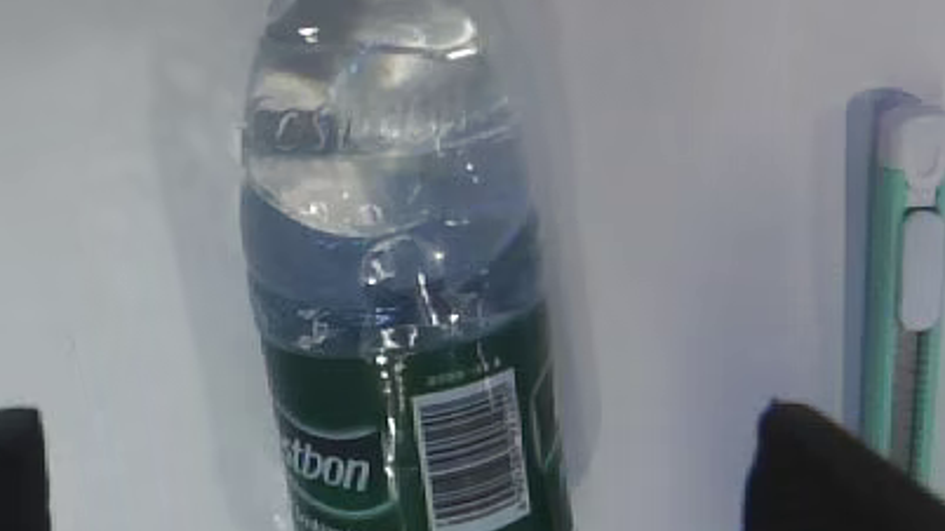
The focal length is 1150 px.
Input: distance from fingertips to the bottle in cm?
Output: 9.0 centimeters
